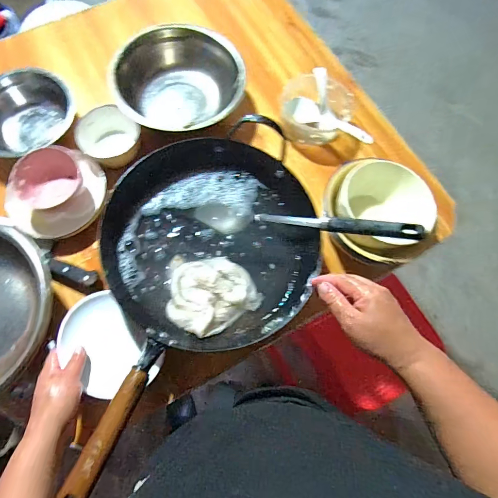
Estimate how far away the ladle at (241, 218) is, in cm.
51.7
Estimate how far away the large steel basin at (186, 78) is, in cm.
66.3
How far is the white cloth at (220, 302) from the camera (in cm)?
53.2
